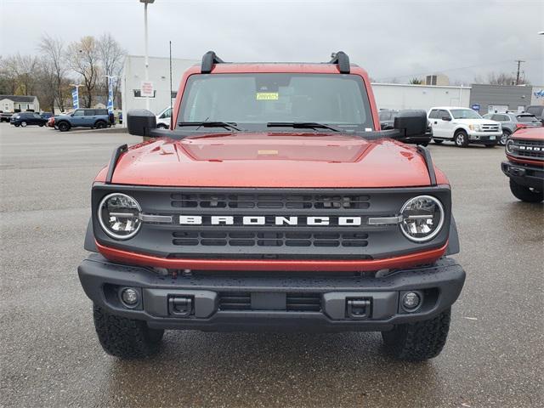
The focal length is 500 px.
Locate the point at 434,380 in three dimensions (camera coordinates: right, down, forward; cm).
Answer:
(97, 105, 294)

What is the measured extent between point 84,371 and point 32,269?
7.85 feet

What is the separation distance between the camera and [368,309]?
7.88 feet

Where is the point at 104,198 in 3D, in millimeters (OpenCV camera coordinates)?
(-857, -28, 2529)

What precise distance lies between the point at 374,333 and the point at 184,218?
181 cm

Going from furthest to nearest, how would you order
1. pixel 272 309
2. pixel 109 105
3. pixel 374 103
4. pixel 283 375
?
pixel 109 105 → pixel 374 103 → pixel 283 375 → pixel 272 309

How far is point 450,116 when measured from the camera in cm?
2300

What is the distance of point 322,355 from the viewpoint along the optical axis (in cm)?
323

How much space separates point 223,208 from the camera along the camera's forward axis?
2.46 meters

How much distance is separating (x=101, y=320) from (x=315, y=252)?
133cm

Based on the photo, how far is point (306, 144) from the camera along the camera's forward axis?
3.11m

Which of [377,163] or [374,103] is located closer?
[377,163]

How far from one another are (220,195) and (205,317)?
0.60m

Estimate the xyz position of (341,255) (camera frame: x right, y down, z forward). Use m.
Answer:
(0.34, 0.25, 2.45)

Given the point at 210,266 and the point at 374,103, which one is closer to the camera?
the point at 210,266

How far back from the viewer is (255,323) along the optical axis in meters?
2.47

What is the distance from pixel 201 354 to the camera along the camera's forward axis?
323cm

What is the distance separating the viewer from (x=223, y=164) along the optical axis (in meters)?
2.58

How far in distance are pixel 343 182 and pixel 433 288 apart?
0.70 m

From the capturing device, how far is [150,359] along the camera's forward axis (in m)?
3.14

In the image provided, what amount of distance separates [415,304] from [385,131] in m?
1.59

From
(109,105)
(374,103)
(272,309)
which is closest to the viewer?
(272,309)
